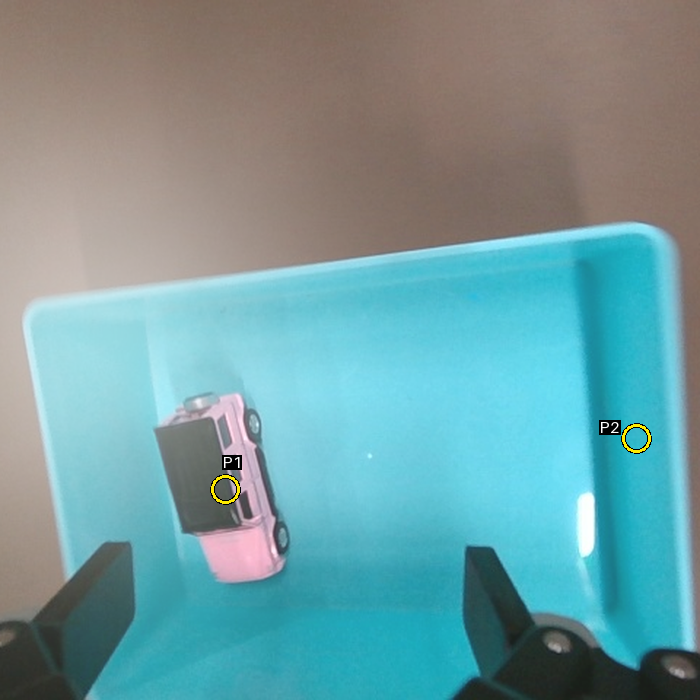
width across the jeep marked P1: 6 cm
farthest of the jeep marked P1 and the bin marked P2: The jeep
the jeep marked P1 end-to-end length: 13 cm
